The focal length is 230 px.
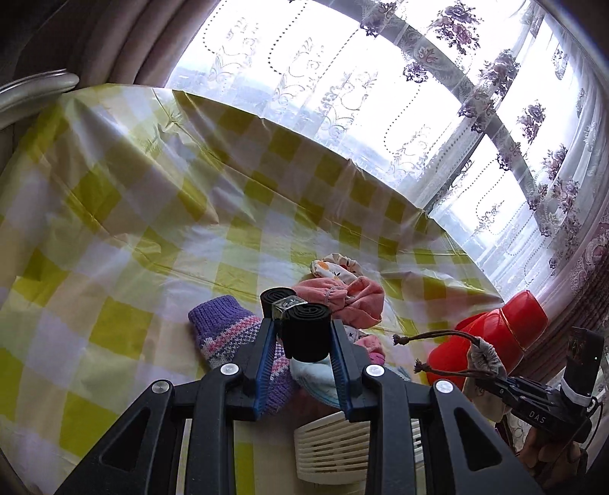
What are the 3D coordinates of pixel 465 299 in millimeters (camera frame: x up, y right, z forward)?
(-86, 394, 454)

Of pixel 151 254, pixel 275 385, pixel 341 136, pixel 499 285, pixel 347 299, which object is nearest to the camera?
pixel 275 385

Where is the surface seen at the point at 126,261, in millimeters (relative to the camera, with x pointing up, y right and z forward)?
(2, -193, 209)

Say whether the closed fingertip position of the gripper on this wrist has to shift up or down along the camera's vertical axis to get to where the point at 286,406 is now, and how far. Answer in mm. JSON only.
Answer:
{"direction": "down", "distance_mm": 104}

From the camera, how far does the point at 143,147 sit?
0.218 m

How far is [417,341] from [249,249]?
0.355 metres

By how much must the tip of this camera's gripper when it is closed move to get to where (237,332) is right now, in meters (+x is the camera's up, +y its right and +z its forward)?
(-0.030, -0.059, 0.079)

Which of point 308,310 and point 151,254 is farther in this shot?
point 151,254

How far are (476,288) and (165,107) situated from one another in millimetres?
754

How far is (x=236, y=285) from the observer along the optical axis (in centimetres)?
29.1

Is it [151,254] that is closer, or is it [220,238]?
[151,254]

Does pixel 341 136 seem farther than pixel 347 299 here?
Yes

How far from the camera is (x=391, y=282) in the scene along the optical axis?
51.6 cm

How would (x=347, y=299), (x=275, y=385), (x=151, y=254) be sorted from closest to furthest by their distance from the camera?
(x=275, y=385) < (x=151, y=254) < (x=347, y=299)

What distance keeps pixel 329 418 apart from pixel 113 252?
26.5cm

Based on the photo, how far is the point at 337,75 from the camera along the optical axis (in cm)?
40.5

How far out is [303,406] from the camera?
0.641 feet

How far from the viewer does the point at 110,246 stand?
7.80 inches

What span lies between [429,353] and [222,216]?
460 millimetres

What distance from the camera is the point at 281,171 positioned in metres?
0.447

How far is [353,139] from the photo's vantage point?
514 millimetres

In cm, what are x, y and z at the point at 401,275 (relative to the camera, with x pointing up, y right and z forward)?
(-2.9, 23.9, 51.9)

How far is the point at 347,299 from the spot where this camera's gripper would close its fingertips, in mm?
181

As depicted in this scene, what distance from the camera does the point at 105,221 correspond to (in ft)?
0.629

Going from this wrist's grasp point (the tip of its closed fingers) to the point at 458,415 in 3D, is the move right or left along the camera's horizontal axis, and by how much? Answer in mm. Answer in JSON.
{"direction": "right", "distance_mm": 52}

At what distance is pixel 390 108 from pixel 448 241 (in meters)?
0.406

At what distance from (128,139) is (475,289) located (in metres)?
0.707
